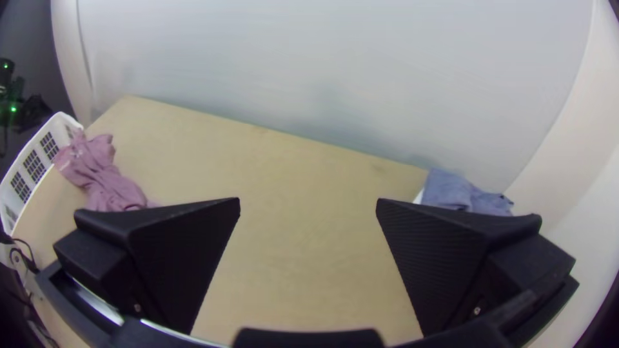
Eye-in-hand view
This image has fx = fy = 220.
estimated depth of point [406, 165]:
52.3 cm
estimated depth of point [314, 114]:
55.3 cm
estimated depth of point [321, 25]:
40.8 cm
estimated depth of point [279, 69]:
49.0 cm
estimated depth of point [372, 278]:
30.9 cm
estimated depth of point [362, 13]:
37.5 cm
